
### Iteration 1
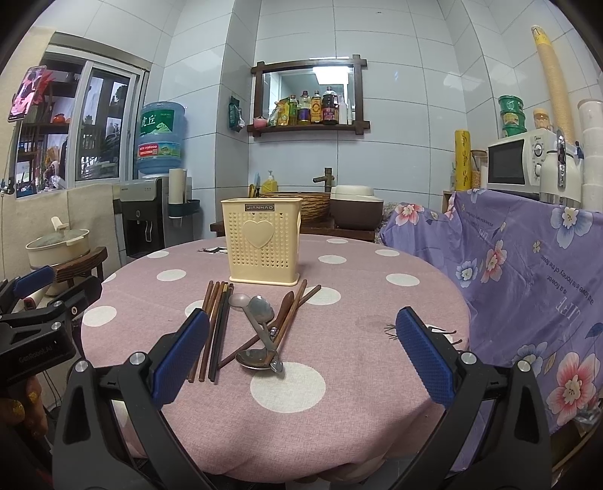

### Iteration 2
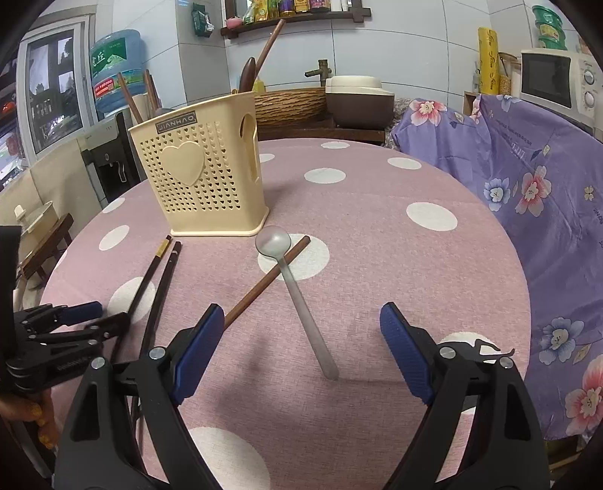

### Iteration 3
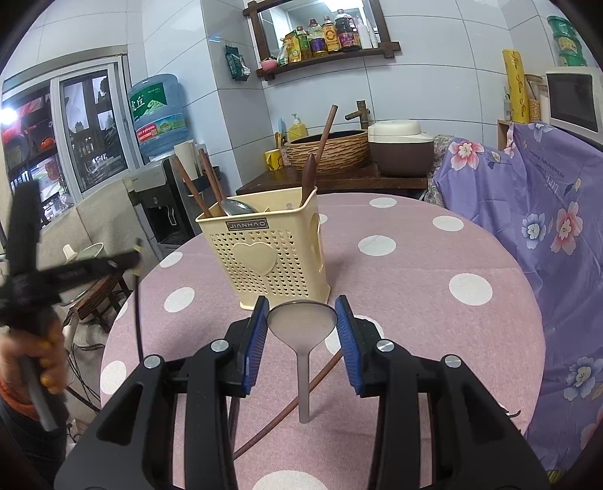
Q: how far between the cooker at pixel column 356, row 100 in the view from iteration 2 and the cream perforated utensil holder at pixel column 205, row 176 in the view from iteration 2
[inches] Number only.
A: 23.4
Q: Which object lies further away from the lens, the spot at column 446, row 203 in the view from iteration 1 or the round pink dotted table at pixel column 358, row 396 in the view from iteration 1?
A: spot at column 446, row 203 in the view from iteration 1
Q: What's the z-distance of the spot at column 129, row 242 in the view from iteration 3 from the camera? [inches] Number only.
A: 37.0
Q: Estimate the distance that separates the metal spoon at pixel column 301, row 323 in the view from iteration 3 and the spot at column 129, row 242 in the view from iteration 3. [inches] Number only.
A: 47.1
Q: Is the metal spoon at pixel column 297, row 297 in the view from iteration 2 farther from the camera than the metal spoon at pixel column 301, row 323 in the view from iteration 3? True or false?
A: True.
